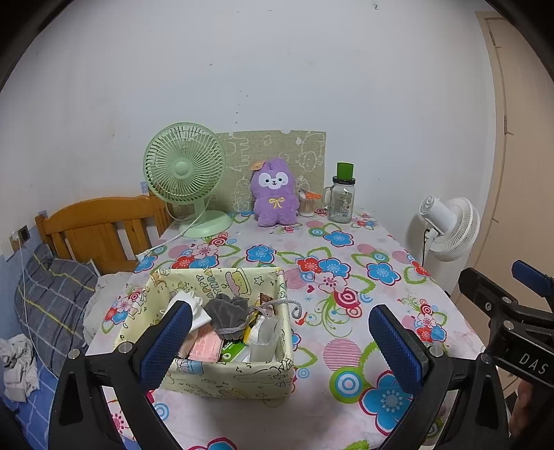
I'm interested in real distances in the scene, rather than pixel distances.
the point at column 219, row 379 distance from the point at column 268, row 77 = 762 mm
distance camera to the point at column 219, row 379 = 173 mm
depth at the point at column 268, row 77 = 539 mm
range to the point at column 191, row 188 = 487 mm
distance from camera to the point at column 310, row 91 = 574 mm
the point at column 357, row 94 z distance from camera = 579 mm
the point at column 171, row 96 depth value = 525 mm
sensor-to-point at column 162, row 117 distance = 556 mm
